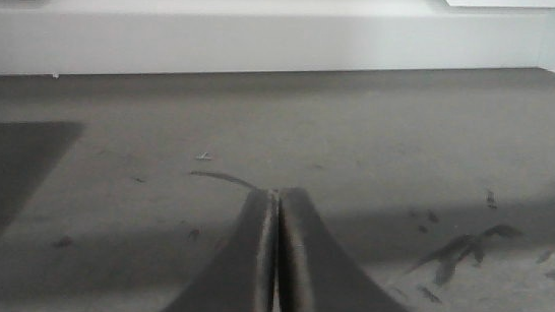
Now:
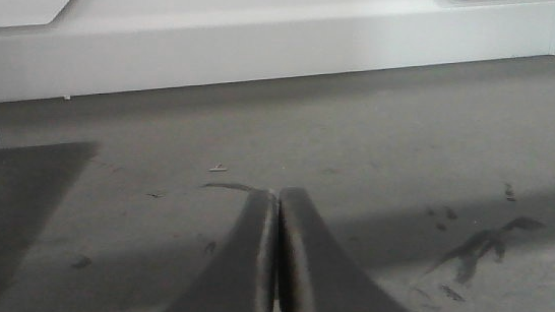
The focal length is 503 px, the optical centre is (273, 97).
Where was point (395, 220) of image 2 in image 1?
[378, 219]
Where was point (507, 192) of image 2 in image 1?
[489, 199]
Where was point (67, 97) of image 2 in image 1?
[55, 75]
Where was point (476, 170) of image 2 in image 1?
[459, 175]
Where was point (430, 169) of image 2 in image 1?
[415, 171]
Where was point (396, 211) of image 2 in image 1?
[379, 211]
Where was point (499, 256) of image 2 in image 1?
[478, 261]
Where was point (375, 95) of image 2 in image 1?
[365, 94]
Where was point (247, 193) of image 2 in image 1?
[232, 183]
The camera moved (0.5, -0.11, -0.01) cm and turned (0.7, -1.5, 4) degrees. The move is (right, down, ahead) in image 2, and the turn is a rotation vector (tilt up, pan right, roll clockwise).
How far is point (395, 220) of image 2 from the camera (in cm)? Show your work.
Same point in image 1: (378, 219)
Lens distortion: small
With the camera's turn undone = (378, 219) rotated by (-0.7, 1.5, -4) degrees = (401, 218)
Parallax in x = 401 - 395 = 6 px, too small to triangulate
Depth by eye ≈ 46.0 cm
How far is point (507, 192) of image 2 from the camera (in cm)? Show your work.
Same point in image 1: (489, 199)
Lens distortion: small
With the camera's turn undone = (489, 199) rotated by (-0.7, 1.5, -4) degrees = (512, 191)
Parallax in x = 512 - 507 = 5 px, too small to triangulate
Depth by eye ≈ 50.3 cm
